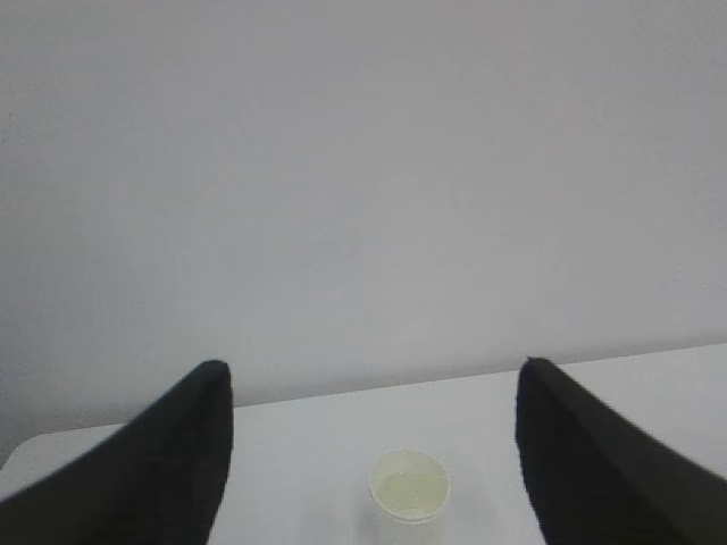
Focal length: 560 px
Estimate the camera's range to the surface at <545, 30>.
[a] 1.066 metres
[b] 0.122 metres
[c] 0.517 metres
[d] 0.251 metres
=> c
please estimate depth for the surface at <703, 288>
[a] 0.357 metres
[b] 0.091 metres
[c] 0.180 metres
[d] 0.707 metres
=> d
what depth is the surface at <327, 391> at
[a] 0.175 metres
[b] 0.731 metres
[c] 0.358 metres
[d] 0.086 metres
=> b
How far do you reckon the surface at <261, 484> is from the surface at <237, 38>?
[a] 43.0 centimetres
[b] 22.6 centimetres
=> a
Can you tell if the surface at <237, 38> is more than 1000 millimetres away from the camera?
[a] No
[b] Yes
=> a
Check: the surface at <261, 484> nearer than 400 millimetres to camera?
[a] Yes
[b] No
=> b
